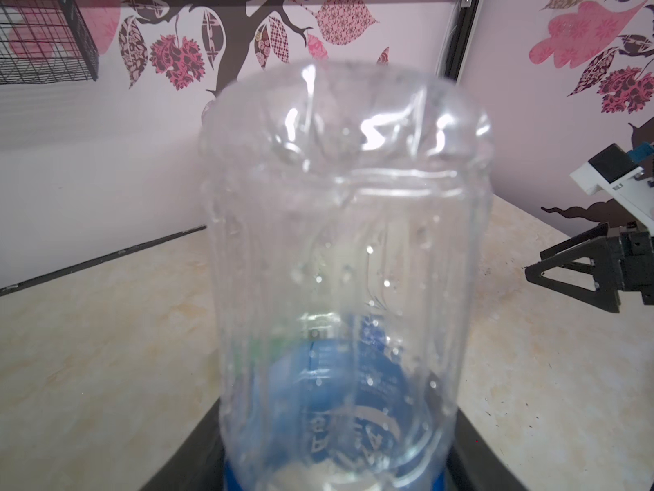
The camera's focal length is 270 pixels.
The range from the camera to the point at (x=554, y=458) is 34.0 centimeters.
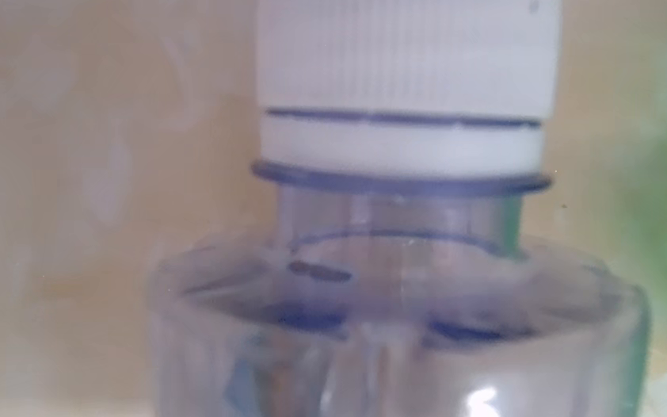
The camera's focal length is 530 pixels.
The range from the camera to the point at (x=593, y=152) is 10.5 centimeters.
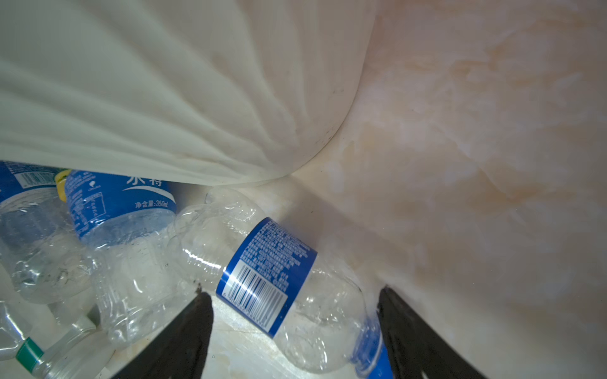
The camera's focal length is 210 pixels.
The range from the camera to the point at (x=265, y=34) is 5.0 centimeters.
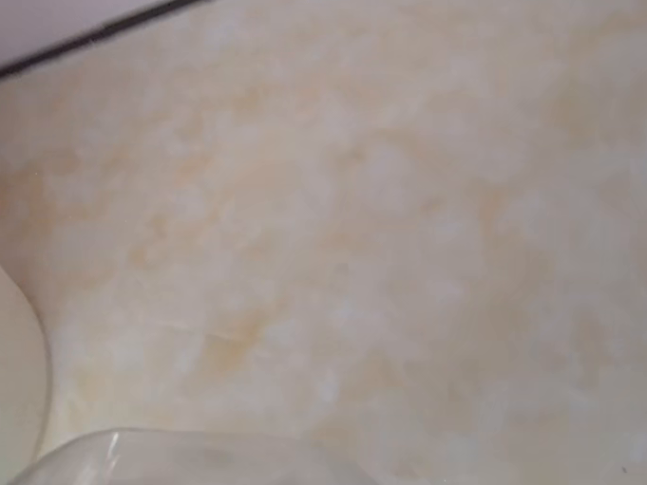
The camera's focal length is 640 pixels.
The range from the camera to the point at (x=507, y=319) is 36.0 centimeters.
